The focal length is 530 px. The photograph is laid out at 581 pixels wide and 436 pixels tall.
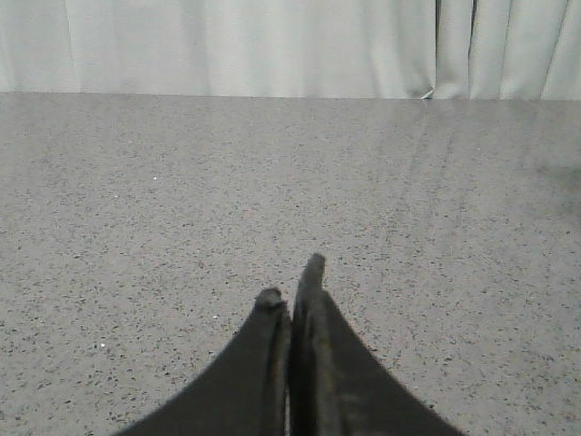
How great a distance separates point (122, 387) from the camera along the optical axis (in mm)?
312

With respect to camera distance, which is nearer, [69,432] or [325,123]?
[69,432]

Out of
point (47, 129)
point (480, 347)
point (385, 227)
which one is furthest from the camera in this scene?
point (47, 129)

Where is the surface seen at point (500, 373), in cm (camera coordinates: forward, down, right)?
(32.9, 9.6, 13.0)

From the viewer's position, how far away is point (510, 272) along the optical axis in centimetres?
42.1

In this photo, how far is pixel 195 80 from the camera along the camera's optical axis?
2.554 feet

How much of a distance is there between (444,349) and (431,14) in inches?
21.95

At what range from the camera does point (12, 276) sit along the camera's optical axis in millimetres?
399

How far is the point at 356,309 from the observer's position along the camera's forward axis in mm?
377

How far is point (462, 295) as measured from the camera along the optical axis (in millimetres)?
395

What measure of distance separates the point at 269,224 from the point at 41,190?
0.747 feet

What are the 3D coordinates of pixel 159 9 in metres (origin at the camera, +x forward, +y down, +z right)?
(0.721, -0.284, -0.178)

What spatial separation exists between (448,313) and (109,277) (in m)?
0.250

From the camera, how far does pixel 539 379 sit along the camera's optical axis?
1.068ft

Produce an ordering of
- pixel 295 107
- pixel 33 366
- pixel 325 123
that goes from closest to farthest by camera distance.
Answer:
pixel 33 366 → pixel 325 123 → pixel 295 107

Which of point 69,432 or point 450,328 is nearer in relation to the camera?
point 69,432

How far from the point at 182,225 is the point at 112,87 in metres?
0.395

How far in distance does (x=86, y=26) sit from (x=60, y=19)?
3.3 cm

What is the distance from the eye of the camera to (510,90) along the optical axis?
0.827m

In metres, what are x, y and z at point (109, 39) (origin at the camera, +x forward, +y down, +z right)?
(0.735, -0.247, -0.251)

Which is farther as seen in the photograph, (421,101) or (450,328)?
(421,101)

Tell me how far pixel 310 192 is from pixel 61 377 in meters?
0.291

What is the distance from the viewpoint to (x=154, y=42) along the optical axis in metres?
0.743
